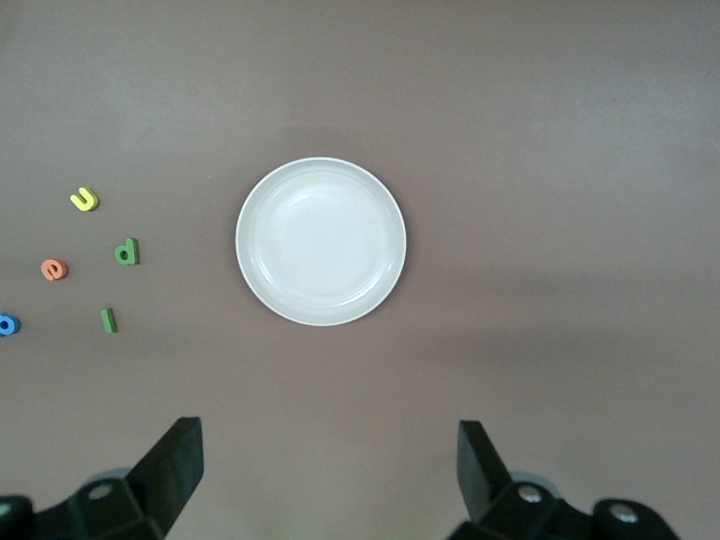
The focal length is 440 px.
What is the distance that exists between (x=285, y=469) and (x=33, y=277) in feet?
1.346

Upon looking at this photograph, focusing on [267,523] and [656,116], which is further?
[267,523]

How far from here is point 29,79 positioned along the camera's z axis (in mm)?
494

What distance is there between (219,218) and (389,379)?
0.969 feet

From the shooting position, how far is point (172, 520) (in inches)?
4.88

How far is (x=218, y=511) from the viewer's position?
2.010 ft

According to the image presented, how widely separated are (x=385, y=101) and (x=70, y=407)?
570 millimetres

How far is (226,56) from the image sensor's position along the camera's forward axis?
48.9 cm

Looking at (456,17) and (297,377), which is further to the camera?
(297,377)

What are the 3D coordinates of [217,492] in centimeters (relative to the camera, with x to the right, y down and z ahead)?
(-20.4, 30.9, 60.6)

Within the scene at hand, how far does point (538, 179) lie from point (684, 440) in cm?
41.3

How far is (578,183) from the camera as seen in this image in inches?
20.40

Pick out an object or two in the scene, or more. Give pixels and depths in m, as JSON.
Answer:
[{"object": "beige plate", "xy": [321, 241], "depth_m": 0.528}]

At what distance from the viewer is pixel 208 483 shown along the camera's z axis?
23.74 inches

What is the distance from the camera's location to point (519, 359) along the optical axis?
563 mm

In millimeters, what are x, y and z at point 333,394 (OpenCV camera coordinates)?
(-39, 162, 574)

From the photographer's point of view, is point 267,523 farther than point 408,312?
Yes

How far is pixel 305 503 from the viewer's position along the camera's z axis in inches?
23.97
